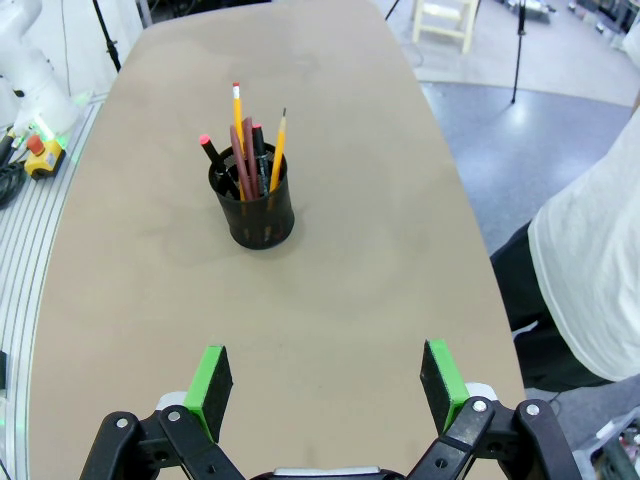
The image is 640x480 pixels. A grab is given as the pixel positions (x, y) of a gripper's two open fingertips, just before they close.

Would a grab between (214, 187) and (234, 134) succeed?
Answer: No

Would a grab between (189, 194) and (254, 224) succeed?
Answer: No

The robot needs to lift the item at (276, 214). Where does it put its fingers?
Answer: [[226, 124], [287, 147]]

